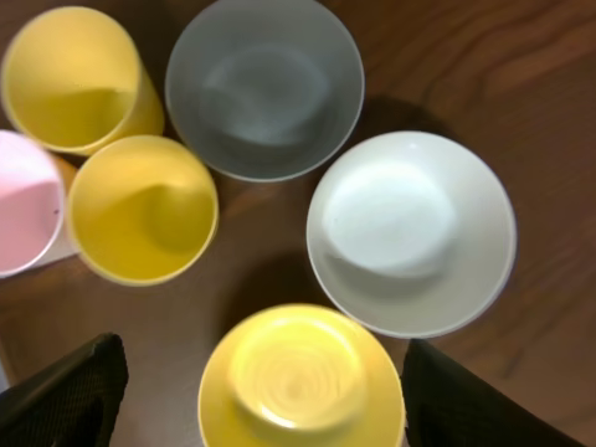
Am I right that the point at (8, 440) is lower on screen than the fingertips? Yes
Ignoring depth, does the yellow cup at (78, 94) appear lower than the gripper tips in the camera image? No
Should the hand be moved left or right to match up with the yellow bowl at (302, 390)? Right
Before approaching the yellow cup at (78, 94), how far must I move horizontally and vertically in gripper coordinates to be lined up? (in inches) Left by 4.7 inches / up by 1.5 inches
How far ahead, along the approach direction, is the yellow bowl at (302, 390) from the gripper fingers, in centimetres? ~13.1 centimetres
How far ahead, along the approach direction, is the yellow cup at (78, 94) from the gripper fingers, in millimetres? ~204 millimetres
